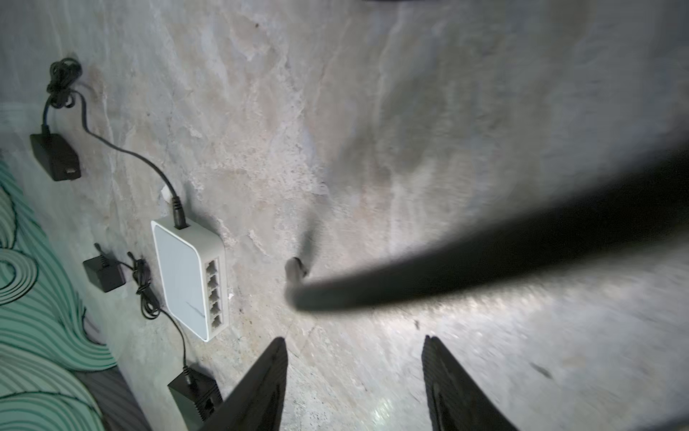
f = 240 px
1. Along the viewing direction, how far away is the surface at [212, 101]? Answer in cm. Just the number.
17.0
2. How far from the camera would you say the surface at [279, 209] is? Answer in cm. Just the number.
16.9
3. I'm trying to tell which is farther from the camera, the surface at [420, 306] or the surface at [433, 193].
surface at [420, 306]
